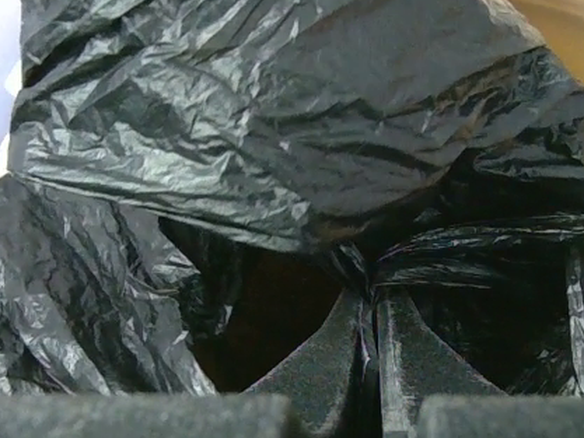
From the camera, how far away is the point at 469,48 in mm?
104

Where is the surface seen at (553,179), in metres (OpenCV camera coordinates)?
(0.049, -0.007, 0.107)

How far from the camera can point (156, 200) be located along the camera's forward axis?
110mm

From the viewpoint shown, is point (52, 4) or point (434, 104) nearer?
point (434, 104)

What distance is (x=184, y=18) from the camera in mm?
110

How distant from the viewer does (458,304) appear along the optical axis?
0.119 meters

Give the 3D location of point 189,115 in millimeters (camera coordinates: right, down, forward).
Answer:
(-17, -18, 107)

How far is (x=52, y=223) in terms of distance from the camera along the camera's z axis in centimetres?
12.6

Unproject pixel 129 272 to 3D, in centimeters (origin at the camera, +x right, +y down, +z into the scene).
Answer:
(-2.9, 1.0, 11.6)

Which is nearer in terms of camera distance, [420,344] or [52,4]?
[420,344]

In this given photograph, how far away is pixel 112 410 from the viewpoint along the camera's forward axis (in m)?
0.036

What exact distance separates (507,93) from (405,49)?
21 mm

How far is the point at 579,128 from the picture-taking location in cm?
10.8

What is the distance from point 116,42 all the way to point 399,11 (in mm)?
51

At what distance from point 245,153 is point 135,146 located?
23 millimetres

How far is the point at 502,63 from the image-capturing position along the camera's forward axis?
0.105m

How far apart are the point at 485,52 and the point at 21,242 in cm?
9.5

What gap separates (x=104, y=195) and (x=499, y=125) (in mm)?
73

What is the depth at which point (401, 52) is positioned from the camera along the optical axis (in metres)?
0.102
